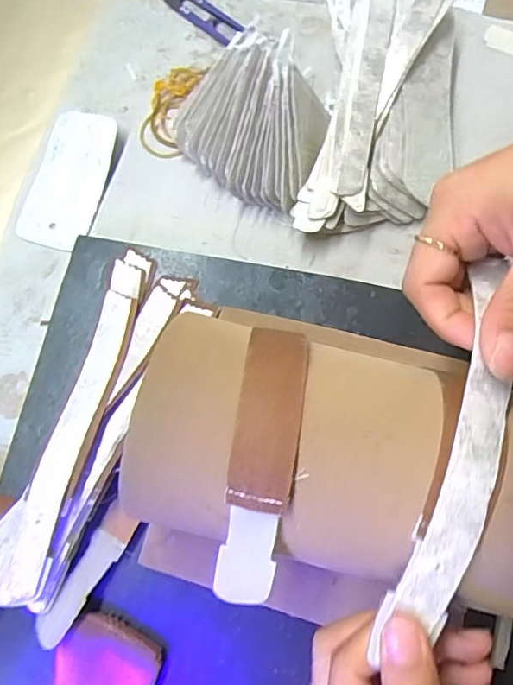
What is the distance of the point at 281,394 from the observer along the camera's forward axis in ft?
0.688

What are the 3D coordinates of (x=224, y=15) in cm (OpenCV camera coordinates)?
(-2.5, -25.8, 42.2)

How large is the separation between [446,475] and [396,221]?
22.4 cm

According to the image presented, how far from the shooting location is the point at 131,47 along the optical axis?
0.425 metres

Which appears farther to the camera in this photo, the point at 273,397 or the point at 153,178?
the point at 153,178

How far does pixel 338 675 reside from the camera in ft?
0.686

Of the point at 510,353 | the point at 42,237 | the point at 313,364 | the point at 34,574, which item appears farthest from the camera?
the point at 42,237

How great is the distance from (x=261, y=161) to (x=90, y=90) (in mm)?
159

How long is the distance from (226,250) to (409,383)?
0.657 ft

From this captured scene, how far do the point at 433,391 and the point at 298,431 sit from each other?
0.198 feet

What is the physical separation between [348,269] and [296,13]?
0.716 ft

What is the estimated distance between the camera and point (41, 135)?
1.339 ft

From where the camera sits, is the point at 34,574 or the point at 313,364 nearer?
the point at 313,364

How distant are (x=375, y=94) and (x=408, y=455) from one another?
0.267 metres

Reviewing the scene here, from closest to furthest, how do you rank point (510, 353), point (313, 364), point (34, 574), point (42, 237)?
point (510, 353) < point (313, 364) < point (34, 574) < point (42, 237)

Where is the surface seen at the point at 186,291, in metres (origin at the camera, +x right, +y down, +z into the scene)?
(-0.046, -0.033, 0.351)

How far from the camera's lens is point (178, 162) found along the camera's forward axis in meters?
0.399

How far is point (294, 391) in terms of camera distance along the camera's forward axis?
0.210 meters

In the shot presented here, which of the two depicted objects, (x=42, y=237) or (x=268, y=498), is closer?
(x=268, y=498)

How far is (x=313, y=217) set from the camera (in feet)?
1.181

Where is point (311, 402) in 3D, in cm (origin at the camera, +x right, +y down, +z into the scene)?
(2.1, 2.3, 20.9)

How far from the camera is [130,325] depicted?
0.336m

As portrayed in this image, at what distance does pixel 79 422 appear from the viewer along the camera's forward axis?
29.9 centimetres
